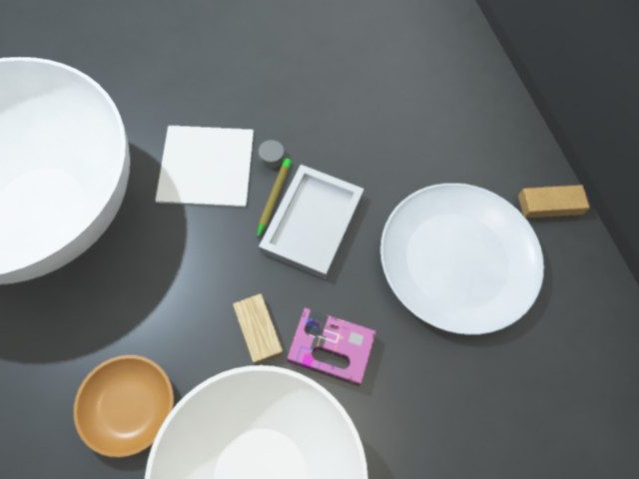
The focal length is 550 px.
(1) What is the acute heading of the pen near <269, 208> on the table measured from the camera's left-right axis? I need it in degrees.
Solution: Approximately 72°
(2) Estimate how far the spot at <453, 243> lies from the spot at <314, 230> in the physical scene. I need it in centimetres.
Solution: Approximately 15.8 centimetres
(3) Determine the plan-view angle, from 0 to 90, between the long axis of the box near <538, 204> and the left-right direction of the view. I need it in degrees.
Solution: Approximately 5°
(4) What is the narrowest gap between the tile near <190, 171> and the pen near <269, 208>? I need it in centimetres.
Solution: Approximately 2.2 centimetres
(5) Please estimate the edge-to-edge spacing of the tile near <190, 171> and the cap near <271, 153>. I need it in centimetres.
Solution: Approximately 1.0 centimetres
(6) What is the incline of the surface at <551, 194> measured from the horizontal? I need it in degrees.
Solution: Approximately 0°
